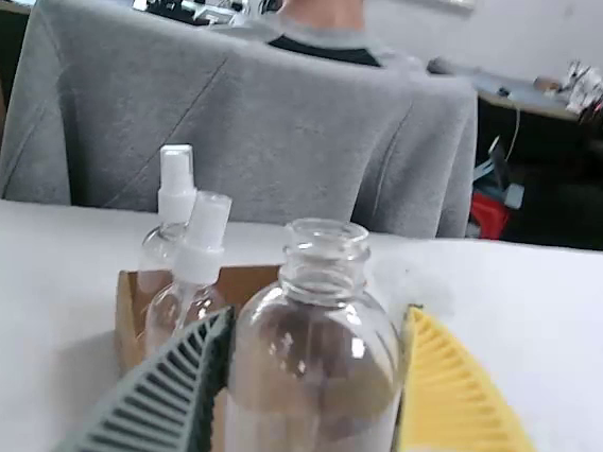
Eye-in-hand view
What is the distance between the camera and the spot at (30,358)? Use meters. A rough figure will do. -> 0.31 m
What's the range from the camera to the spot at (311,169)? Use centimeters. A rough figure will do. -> 50 cm
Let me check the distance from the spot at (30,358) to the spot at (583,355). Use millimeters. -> 469 mm
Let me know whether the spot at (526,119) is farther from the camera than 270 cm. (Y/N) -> N
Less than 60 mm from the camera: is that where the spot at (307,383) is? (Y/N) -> N
